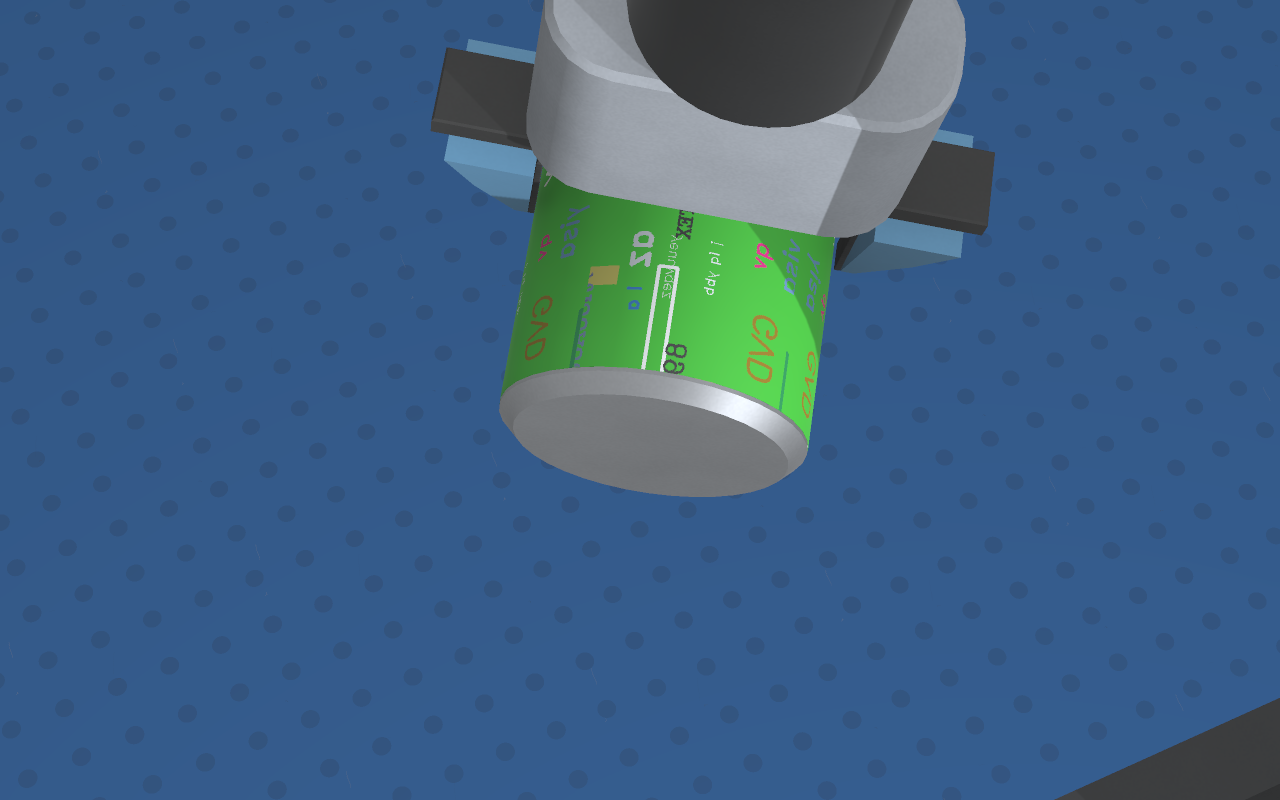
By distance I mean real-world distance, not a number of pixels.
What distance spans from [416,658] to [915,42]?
114.2 centimetres

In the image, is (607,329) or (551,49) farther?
(607,329)

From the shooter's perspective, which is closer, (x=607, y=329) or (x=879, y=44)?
(x=879, y=44)

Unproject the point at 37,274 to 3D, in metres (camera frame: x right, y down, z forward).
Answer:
(-0.459, -0.096, 1.664)

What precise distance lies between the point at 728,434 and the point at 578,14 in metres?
0.115

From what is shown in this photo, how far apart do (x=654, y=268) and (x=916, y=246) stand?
0.059 meters

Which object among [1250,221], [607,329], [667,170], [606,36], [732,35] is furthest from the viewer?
[1250,221]

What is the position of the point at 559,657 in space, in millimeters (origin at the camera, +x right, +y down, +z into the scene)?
(-56, 181, 1532)

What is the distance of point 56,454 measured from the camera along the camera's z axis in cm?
159.7

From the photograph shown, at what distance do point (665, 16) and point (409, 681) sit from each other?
3.807 ft

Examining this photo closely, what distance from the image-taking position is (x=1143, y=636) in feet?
5.070

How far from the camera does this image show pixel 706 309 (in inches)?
19.37

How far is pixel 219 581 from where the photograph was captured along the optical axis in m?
1.554

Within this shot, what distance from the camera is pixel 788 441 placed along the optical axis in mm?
505

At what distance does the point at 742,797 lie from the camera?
4.886ft

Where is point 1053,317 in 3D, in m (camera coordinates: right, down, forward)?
(0.314, -0.063, 1.659)

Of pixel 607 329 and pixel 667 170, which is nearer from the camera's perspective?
pixel 667 170

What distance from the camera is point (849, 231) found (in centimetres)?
47.5

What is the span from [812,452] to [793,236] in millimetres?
1102

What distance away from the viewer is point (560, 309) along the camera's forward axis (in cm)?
50.0

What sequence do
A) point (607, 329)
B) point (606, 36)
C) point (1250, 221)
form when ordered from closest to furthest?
point (606, 36)
point (607, 329)
point (1250, 221)

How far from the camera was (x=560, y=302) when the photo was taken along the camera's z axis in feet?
1.644

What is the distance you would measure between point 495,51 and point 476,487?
1.110m
